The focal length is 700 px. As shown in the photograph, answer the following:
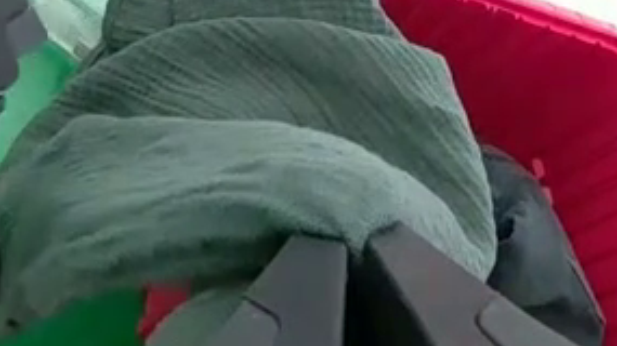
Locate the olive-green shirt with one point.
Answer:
[306,210]

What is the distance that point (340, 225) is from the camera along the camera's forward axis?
0.096 m

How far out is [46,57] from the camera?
556 mm

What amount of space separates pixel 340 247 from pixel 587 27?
61.7cm

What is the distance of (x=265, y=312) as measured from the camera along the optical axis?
0.071 meters

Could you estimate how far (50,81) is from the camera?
0.547 metres

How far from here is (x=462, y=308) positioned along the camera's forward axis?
0.073 metres

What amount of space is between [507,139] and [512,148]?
0.013 meters

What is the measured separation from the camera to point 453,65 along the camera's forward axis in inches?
24.92

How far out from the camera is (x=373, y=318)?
0.091m

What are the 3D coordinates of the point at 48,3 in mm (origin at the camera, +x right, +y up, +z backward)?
(-207, 135, -540)

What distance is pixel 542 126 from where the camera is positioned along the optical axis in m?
0.708

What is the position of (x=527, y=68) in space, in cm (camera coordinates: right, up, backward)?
(19.9, 9.7, -65.0)
